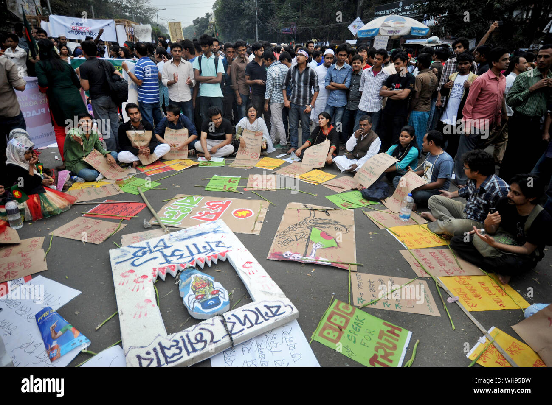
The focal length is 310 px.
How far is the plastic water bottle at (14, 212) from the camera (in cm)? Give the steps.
Edge pixels: (10, 200), (17, 229)
Actual size ~ 36.2 cm
Size in the image = sqrt((17 - 10)**2 + (229 - 200)**2) = 30 px
Depth = focal length * actual size / size in the image = 310 * 36.2 / 30 = 374.1 cm
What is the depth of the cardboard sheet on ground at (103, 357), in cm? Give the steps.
Edge pixels: (80, 365), (126, 365)
Actual size ~ 32.1 cm
Size in the image = 126 - 80 = 46 px
Depth = focal length * actual size / size in the image = 310 * 32.1 / 46 = 216.3 cm
